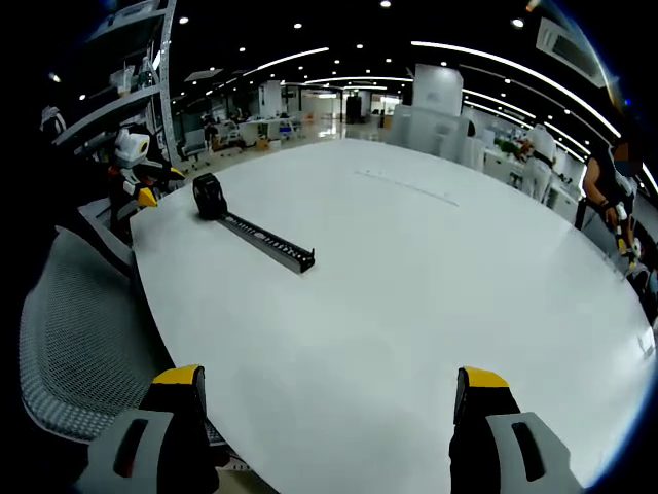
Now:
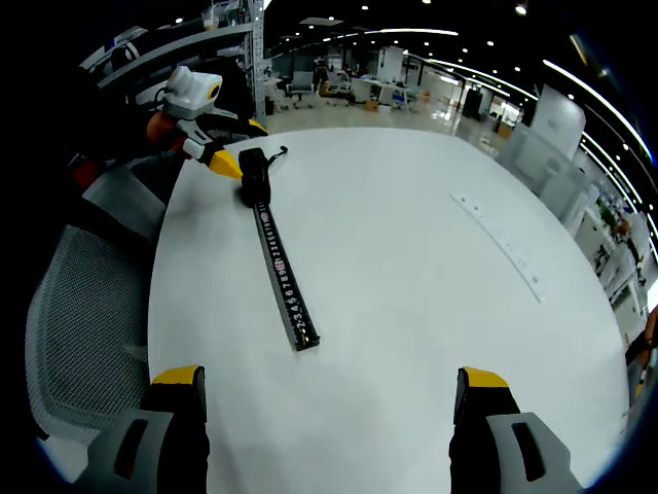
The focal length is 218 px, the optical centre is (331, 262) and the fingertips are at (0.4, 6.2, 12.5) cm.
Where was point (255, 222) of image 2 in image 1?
[223, 227]
